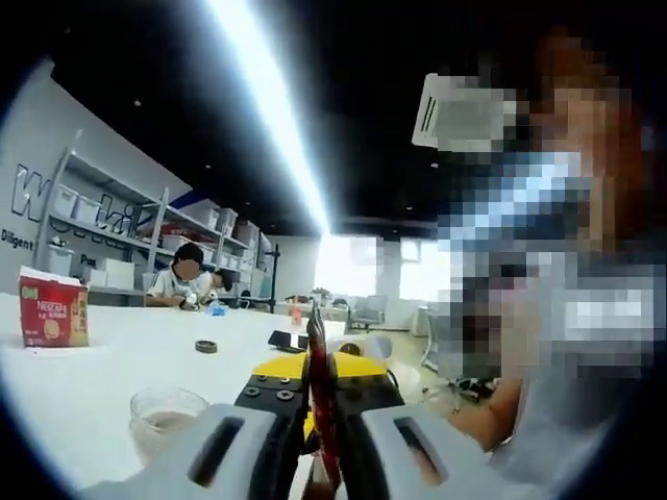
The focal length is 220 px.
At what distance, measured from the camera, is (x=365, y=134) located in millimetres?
2346

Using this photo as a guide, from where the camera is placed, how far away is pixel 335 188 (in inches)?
142.62

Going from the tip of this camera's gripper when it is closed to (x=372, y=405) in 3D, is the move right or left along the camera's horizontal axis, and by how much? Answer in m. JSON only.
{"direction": "right", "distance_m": 0.018}

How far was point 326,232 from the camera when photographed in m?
5.39

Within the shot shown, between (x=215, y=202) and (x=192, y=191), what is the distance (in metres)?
0.68

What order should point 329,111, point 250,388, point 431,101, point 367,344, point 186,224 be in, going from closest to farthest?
point 250,388, point 367,344, point 431,101, point 329,111, point 186,224

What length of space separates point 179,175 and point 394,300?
5.04 metres

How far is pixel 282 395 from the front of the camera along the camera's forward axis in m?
0.07

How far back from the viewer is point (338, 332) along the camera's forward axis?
129.7 centimetres

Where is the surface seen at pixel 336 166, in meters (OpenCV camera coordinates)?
(0.151, -1.242, 3.006)

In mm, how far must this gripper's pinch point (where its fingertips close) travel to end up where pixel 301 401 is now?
58

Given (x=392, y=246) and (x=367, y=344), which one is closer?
(x=367, y=344)

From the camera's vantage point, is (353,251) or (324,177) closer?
(324,177)

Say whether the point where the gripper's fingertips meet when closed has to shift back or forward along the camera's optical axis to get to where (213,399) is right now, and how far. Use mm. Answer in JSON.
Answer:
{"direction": "forward", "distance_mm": 215}

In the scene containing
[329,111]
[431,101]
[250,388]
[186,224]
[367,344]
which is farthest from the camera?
[186,224]

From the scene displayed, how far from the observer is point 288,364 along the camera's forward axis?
0.10m

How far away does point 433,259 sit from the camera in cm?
479.2

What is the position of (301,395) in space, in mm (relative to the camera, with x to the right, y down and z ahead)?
(-9, 54, 70)

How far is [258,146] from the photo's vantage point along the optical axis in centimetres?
257.6

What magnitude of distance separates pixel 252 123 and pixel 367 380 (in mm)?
2720

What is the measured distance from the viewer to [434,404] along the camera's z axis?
1.44m

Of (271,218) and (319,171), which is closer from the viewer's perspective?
(319,171)

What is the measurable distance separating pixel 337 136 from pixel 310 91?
0.75 meters

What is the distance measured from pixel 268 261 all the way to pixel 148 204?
6.139 ft

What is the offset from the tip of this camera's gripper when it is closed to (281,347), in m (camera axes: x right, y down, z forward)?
(-0.172, 0.330, 0.690)

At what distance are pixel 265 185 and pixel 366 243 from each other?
2.73 m

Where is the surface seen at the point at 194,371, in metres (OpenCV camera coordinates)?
(-0.348, 0.316, 0.446)
